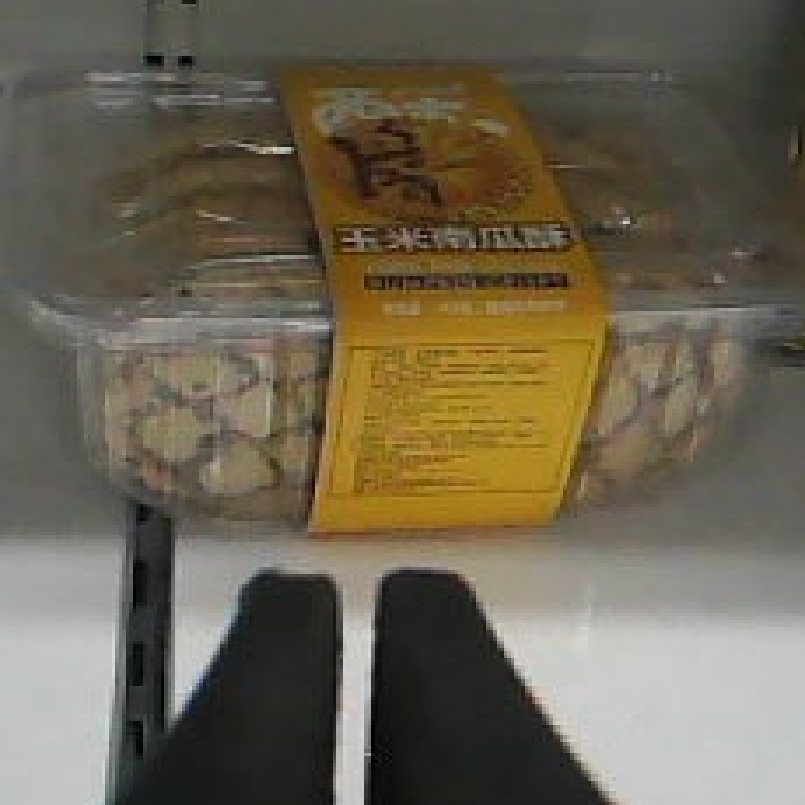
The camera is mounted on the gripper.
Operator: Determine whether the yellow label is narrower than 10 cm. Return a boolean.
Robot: true
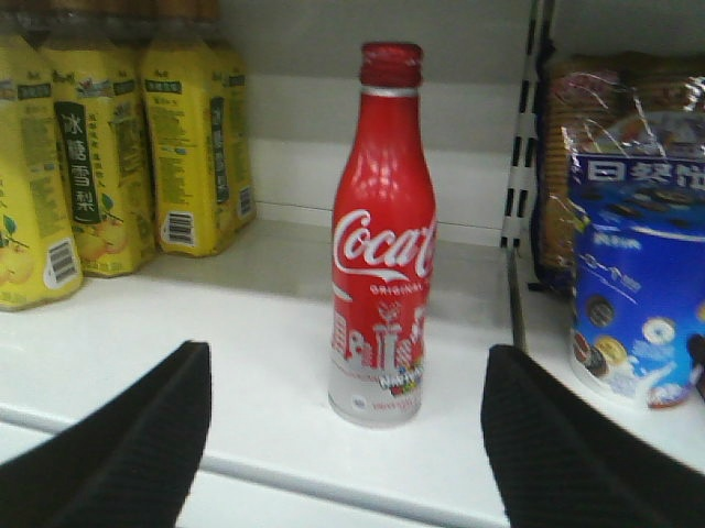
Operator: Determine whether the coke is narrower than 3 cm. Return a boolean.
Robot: false
